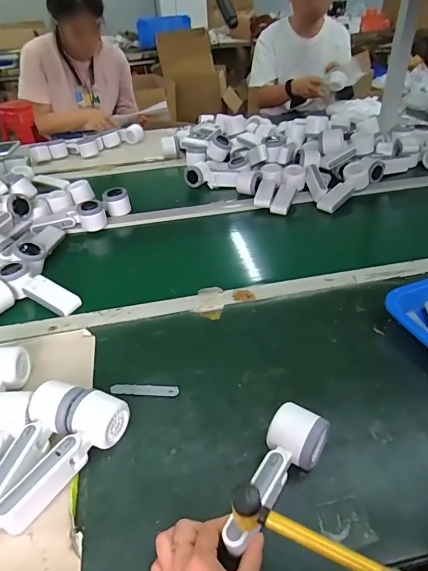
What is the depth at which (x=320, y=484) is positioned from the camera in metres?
0.451

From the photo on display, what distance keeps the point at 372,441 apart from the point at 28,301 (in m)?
0.621

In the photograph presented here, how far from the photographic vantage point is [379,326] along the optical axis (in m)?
0.639

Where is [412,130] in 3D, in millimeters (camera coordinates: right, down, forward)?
(559, -437, 1150)

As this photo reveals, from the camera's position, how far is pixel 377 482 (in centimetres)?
45.1

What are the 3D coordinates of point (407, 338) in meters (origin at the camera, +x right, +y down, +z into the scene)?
(0.287, 0.079, 0.606)

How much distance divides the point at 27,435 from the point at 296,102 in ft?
5.491

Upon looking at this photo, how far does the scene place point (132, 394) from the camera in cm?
55.6

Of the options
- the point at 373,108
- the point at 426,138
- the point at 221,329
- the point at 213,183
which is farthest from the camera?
the point at 373,108

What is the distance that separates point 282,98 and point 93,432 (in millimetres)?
1644

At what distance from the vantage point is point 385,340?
619 mm

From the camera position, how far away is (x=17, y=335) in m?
0.659

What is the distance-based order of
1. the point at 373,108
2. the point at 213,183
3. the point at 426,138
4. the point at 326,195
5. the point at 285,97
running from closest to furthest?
the point at 326,195 → the point at 213,183 → the point at 426,138 → the point at 373,108 → the point at 285,97

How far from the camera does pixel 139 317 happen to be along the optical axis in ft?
2.250

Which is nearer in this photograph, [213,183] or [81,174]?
[213,183]

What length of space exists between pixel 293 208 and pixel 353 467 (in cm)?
68.8

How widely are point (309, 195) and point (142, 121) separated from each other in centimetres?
90.2

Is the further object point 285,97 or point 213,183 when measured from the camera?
point 285,97

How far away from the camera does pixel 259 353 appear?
59.9 cm

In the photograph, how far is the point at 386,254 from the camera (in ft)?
5.495

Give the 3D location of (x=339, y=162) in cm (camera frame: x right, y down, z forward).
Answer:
(33.4, -32.8, 108.5)

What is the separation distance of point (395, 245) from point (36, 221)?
1.344m

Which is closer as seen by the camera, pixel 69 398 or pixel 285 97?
pixel 69 398
